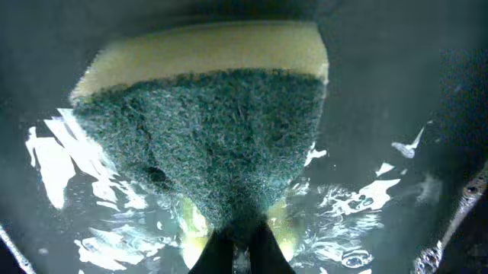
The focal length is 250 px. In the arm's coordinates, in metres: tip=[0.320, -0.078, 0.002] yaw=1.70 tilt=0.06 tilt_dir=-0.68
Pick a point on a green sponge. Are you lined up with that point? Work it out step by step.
Green sponge: at (206, 134)
Going straight down, the gripper lands at: (243, 212)
Offset right in the image: about -0.010 m
Offset up in the image: about 0.044 m
Image right, in the arm's axes = (cos(yaw), sin(yaw)) = (cos(1.70), sin(1.70)) = (-0.129, 0.992)
Image up, in the arm's axes = (-sin(yaw), cos(yaw)) = (-0.992, -0.129)
Move = offset right * image right + offset up * image up = -0.010 * (-0.129, 0.992) + 0.044 * (-0.992, -0.129) = (-0.042, -0.016) m
Target = tip + move = (0.320, -0.078) + (-0.042, -0.016) = (0.278, -0.094) m
Length of the move = sqrt((-0.042)^2 + (-0.016)^2) = 0.045 m
Lined up (within 0.02 m)? 0.045 >= 0.02, so no
